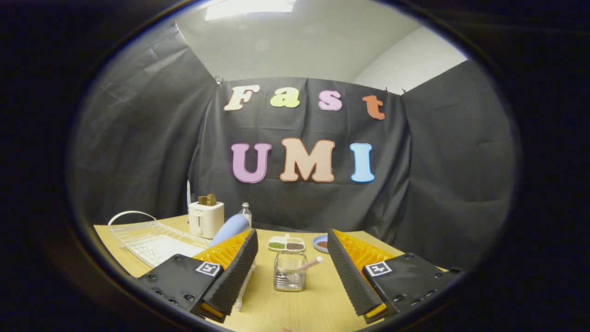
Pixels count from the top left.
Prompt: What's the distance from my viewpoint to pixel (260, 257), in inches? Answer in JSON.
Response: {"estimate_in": 18.2}

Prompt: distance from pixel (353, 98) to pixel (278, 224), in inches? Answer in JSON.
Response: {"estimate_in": 53.1}

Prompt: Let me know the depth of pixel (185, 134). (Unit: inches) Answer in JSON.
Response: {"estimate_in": 32.9}

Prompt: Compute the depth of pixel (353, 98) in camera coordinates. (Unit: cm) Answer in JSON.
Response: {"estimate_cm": 112.9}

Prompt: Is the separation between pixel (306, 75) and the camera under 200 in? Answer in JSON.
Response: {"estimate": true}

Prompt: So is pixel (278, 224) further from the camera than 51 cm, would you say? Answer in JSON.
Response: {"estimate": true}

